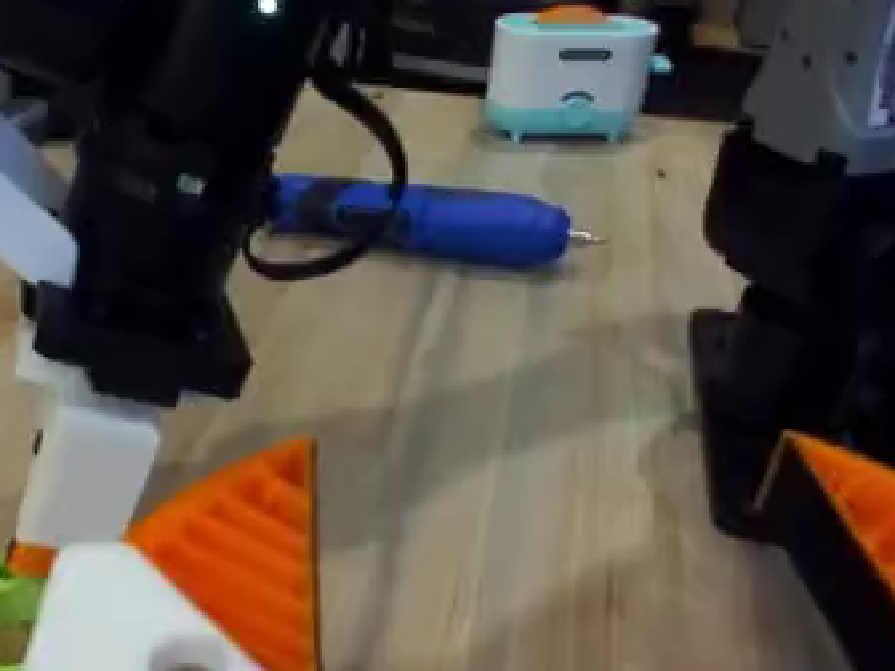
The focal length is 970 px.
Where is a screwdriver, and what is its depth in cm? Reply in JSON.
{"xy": [499, 230], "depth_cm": 61.8}
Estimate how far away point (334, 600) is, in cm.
39.2
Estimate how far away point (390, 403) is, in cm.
50.6
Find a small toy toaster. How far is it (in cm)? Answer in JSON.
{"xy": [576, 62], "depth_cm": 80.7}
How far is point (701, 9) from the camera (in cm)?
225.4
